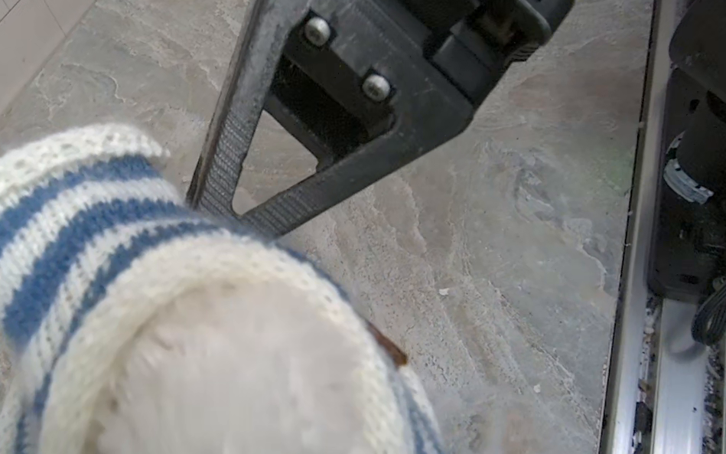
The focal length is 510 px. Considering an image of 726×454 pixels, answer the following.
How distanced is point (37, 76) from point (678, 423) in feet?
2.540

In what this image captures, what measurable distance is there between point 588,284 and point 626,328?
0.034 metres

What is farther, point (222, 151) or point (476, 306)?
point (476, 306)

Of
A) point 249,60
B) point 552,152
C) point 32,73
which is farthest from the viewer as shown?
point 32,73

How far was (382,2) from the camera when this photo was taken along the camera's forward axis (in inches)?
5.81

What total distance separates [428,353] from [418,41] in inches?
10.94

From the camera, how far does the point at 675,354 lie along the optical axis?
1.278 ft

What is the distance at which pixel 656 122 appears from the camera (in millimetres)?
488

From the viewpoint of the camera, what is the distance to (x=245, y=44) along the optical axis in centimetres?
13.7

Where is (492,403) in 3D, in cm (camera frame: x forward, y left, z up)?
(37.5, -7.7, -10.8)

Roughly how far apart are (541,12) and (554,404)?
11.17 inches

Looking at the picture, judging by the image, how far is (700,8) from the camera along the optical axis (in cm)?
35.8

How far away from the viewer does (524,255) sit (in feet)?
1.428

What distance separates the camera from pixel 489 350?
0.395 meters

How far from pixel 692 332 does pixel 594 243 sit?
0.251 feet

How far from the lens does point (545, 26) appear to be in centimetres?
14.9

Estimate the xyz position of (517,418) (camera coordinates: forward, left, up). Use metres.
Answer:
(0.370, -0.091, -0.114)

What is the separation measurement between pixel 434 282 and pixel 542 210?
101mm

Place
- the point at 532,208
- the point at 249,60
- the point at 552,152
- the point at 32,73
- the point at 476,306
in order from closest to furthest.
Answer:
the point at 249,60
the point at 476,306
the point at 532,208
the point at 552,152
the point at 32,73

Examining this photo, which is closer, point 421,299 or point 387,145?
point 387,145

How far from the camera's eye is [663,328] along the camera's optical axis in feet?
1.314

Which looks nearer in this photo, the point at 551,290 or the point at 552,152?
the point at 551,290

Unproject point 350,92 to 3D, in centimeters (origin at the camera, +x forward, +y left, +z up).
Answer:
(15.3, 0.5, 3.6)
